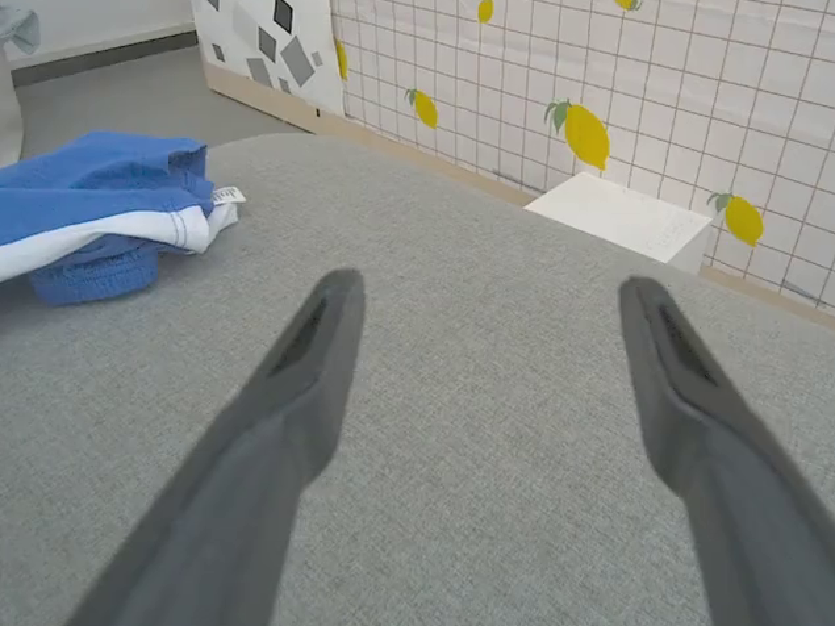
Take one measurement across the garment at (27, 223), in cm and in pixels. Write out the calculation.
Real size ≈ 8.6 cm
Opposite edges: (7, 165), (55, 305)
Size in the image = sqrt((55 - 7)^2 + (305 - 165)^2) = 148 px
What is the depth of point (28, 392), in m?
0.31
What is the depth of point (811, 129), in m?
0.77
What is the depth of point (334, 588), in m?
0.23
